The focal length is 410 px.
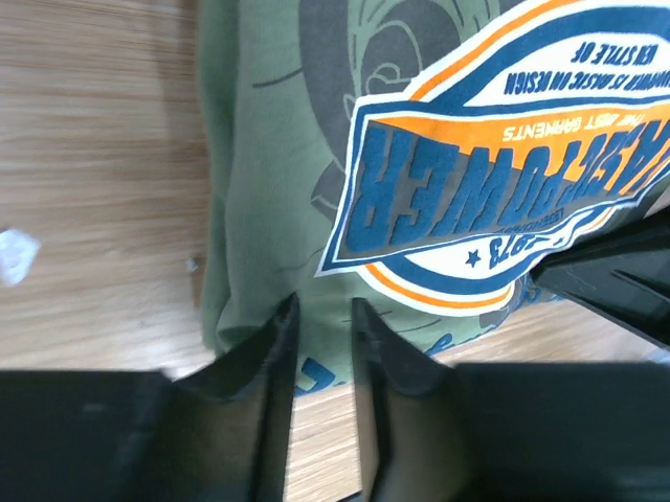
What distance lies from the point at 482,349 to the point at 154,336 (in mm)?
205

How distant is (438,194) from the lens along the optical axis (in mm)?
130

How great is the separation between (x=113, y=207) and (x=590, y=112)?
153 millimetres

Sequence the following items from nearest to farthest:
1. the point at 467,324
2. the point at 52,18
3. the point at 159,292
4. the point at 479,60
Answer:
the point at 52,18 → the point at 479,60 → the point at 159,292 → the point at 467,324

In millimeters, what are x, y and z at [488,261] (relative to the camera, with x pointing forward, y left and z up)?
(166, -62, -3)

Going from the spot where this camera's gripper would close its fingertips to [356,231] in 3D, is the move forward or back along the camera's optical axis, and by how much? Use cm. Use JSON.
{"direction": "back", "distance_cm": 2.3}

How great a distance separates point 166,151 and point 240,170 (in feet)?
0.08

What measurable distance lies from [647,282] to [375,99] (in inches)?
7.33

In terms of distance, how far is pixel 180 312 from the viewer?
0.14 meters

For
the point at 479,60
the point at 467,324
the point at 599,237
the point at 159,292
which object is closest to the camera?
the point at 479,60

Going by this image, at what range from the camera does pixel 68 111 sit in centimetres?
9.6

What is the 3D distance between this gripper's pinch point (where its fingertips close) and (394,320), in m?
0.03

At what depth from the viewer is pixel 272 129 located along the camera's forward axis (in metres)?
0.10

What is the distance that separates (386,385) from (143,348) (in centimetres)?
10.4

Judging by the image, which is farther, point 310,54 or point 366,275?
point 366,275

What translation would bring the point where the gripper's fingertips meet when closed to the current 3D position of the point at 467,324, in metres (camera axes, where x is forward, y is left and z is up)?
(0.034, -0.062, -0.014)

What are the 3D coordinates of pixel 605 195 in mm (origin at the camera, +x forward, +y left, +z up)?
(179, -119, 26)

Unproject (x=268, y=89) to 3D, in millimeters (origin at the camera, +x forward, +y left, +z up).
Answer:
(93, 15, 37)

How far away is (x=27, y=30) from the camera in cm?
8.6

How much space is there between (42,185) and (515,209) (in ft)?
0.49

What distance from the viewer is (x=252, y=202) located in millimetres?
109

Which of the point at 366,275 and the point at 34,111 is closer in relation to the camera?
the point at 34,111

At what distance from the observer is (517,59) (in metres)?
0.11

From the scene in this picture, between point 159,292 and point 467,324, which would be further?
point 467,324

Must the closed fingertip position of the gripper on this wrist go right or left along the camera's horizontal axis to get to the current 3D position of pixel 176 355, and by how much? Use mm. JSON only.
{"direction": "left", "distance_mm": 55}

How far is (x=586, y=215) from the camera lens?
0.18 metres

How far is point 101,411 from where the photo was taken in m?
0.03
